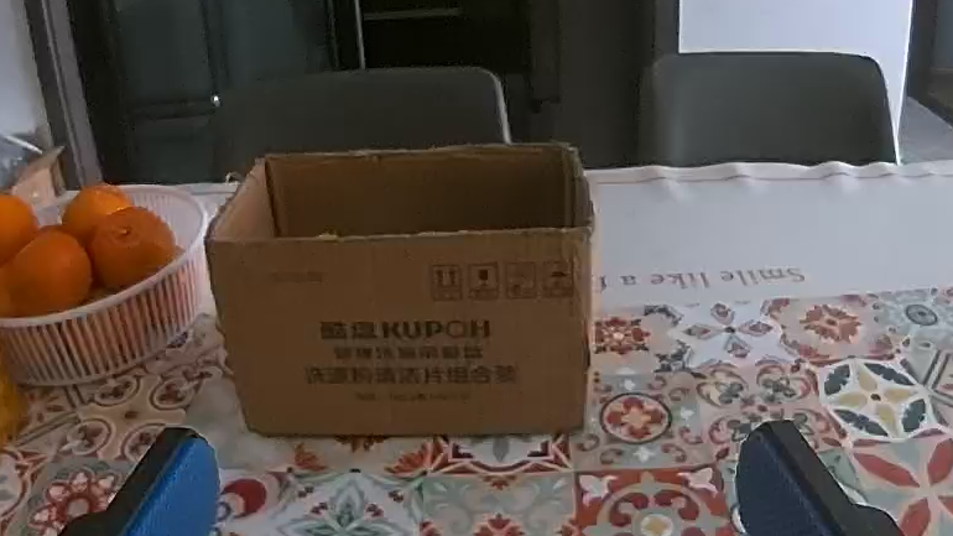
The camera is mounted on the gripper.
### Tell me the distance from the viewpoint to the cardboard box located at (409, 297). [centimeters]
From the viewpoint of this photo, the cardboard box located at (409, 297) is 44.3 cm away.

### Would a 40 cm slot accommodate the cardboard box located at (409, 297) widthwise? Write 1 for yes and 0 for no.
1

